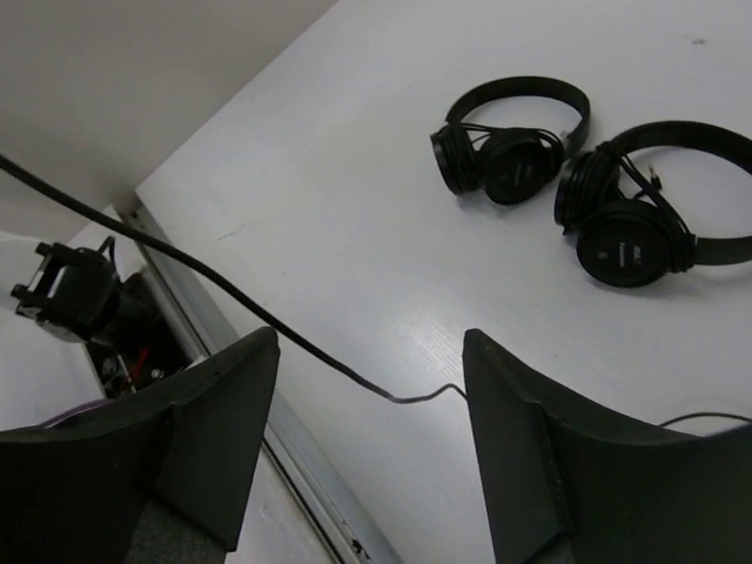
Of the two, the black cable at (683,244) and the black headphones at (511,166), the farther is the black headphones.
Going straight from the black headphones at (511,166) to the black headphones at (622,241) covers 4.8 in.
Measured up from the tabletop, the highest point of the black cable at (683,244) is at 2.5 in.
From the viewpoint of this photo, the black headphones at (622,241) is 13.5 in away.
